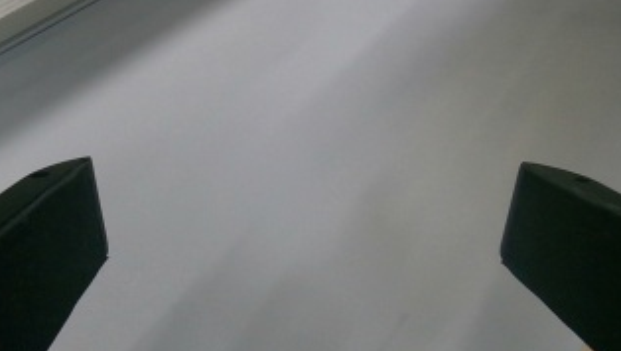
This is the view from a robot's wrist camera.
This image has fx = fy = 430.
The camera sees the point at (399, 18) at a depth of 212 mm.
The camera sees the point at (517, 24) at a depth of 217 mm.
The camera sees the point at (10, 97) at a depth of 164 mm.
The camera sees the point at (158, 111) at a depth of 167 mm.
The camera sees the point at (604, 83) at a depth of 199 mm.
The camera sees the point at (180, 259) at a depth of 135 mm.
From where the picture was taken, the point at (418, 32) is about 207 mm away.
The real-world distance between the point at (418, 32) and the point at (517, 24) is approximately 50 mm.
